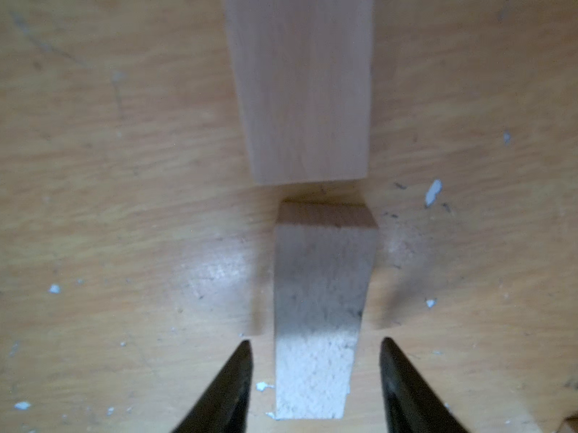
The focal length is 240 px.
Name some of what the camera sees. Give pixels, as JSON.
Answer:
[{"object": "pale plank", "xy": [320, 285]}]

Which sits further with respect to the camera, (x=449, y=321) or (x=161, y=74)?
(x=449, y=321)

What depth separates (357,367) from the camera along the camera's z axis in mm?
109

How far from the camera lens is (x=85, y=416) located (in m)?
0.13

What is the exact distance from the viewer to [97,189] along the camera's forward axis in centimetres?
7.9

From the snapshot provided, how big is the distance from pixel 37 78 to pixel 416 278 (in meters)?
0.13

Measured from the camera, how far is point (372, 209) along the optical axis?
7.7 centimetres

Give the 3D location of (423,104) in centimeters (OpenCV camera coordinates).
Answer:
(3.7, -2.9, 6.3)

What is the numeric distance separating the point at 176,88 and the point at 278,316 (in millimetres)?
65

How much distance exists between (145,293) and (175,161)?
2.05 inches

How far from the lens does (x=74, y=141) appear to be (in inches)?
2.90

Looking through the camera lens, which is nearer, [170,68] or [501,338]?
[170,68]

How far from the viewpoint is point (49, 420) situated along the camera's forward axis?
134mm

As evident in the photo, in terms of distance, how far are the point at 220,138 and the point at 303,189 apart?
28mm

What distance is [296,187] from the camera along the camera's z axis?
75mm

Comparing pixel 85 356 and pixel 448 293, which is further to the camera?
pixel 85 356

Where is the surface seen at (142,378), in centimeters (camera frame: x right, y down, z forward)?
(-6.7, 7.0, 11.8)

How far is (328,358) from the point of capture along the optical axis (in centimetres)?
8.0
